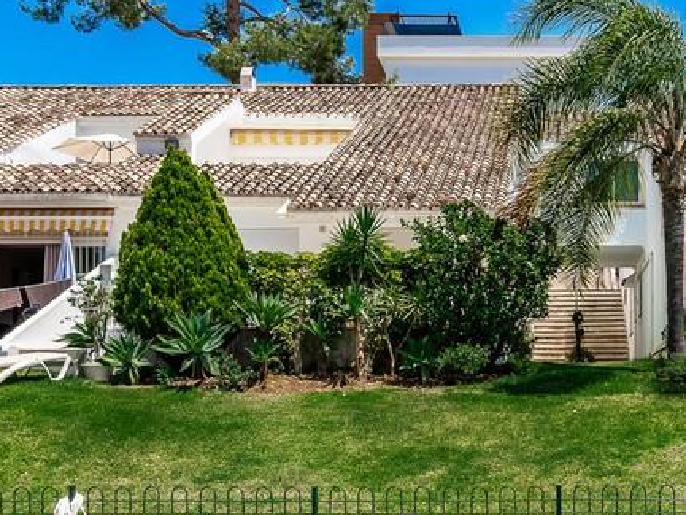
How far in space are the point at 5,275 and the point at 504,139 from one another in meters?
14.2

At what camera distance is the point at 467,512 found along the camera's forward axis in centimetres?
1729

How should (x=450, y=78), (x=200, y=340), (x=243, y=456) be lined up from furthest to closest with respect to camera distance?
1. (x=450, y=78)
2. (x=200, y=340)
3. (x=243, y=456)

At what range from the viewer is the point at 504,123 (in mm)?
23970

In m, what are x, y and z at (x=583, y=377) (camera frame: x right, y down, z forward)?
(4.36, 2.16, 23.41)

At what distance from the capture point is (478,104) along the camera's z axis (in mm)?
41931

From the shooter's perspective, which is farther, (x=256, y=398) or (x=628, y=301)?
(x=628, y=301)

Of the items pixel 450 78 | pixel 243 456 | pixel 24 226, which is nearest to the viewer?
pixel 243 456

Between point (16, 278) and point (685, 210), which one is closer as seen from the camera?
point (685, 210)

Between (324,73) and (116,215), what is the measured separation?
22866 mm

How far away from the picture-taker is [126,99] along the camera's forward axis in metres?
43.7

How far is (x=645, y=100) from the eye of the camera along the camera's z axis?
22875 mm

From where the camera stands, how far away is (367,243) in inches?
966

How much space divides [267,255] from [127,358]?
343 centimetres

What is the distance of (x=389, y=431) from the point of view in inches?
816

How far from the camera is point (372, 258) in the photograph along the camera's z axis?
24.5 meters

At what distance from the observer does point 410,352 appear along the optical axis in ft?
78.3

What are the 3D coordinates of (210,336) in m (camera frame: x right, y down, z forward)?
(-2.33, 1.42, 23.78)

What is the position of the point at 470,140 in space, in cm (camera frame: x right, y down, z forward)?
(361, -326, 3702)

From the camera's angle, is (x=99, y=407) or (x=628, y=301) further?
(x=628, y=301)

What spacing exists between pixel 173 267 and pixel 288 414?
4170 millimetres

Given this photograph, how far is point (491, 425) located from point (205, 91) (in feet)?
86.2

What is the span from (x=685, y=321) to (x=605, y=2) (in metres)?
6.31
